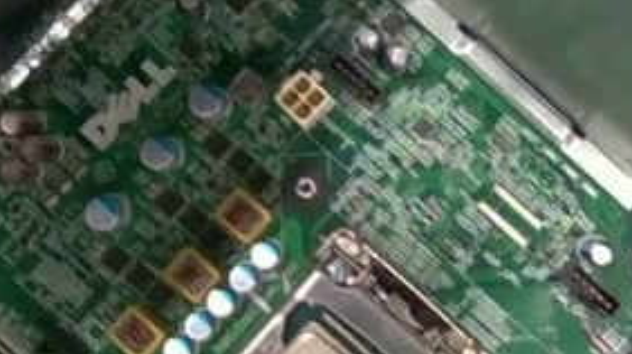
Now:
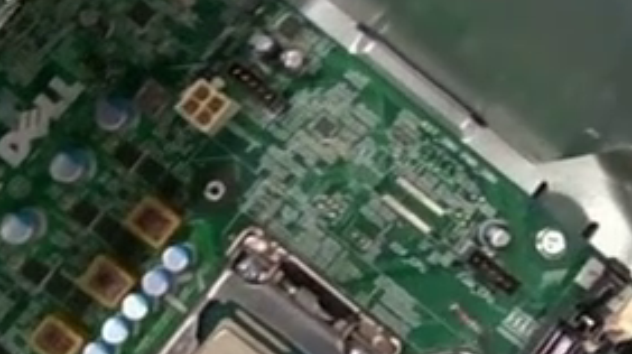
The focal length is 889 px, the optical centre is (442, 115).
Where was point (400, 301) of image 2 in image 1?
[490, 314]
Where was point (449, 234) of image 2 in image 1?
[545, 247]
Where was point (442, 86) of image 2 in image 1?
[545, 93]
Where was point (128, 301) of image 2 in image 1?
[213, 297]
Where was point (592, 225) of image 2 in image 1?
out of view
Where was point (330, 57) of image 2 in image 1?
[431, 55]
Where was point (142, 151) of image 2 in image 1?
[232, 141]
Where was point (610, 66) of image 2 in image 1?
out of view
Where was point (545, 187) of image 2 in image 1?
out of view
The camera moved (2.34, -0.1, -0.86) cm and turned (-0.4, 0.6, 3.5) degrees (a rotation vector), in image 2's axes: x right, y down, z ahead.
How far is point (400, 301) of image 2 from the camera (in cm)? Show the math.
Same point in image 1: (490, 314)
Lens distortion: small
Corrected for the turn = (490, 314) rotated by (0.4, -0.6, -3.5) degrees = (492, 304)
Shift in x = 492 − 400 = 92 px
Pixels from centre = 492 − 442 = 50 px
Depth = (focal length × move right − pixels from centre × move ahead) / shift = (889 × 2.34 − 50 × (-0.86)) / 92 = (2080.26 − (-43)) / 92 = 2123.26 / 92 = 23.1 cm
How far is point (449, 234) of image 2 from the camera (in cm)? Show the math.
Same point in image 1: (545, 247)
Lens distortion: small
Corrected for the turn = (545, 247) rotated by (0.4, -0.6, -3.5) degrees = (543, 234)
Shift in x = 543 − 449 = 94 px
Pixels from centre = 543 − 442 = 101 px
Depth = (focal length × move right − pixels from centre × move ahead) / shift = (889 × 2.34 − 101 × (-0.86)) / 94 = (2080.26 − (-86.86)) / 94 = 2167.12 / 94 = 23.1 cm
